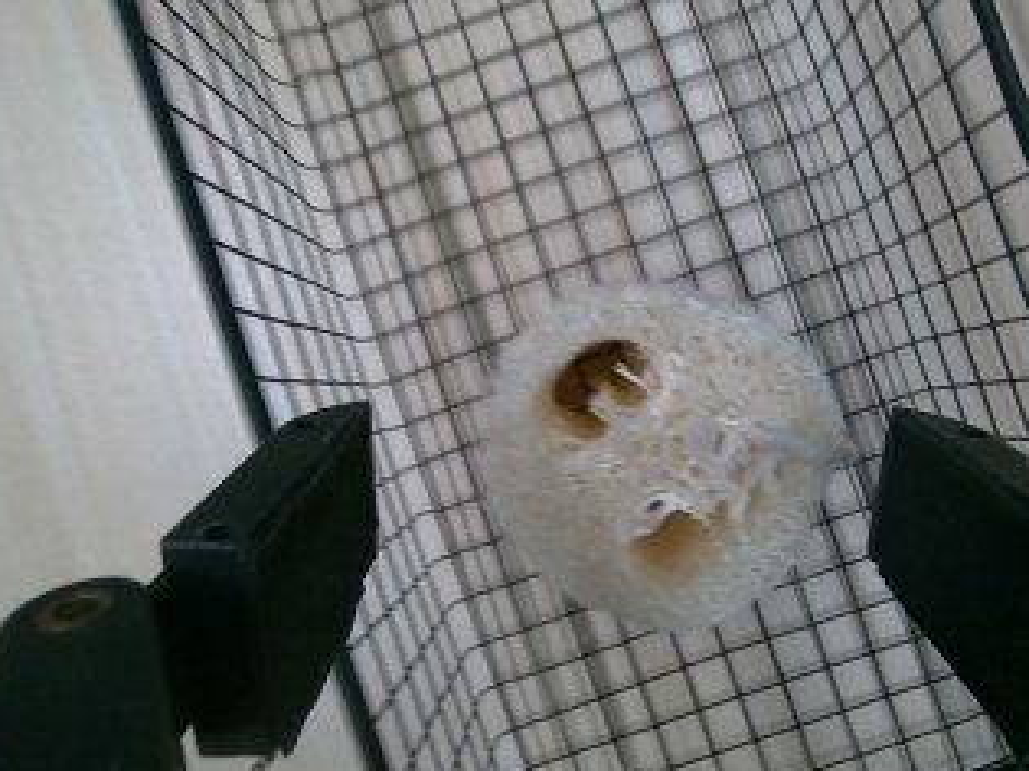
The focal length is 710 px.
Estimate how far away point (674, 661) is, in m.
0.20
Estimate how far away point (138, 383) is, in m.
0.21
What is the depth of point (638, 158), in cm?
20.3
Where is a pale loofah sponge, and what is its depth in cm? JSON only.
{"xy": [668, 445], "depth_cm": 12.1}
